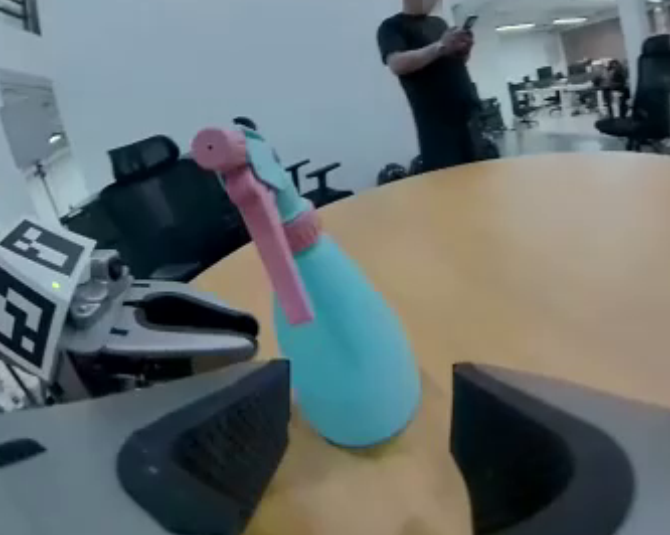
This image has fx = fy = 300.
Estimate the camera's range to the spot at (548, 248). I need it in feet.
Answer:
approximately 1 foot
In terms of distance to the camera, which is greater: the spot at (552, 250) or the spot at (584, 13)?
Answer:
the spot at (584, 13)
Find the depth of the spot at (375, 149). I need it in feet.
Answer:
approximately 9 feet
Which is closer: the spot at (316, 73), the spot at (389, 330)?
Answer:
the spot at (389, 330)
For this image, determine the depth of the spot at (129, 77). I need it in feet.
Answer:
approximately 7 feet
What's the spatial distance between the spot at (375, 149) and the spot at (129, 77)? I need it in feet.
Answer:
approximately 8 feet
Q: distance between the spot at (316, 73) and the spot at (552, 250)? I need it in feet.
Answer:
approximately 9 feet
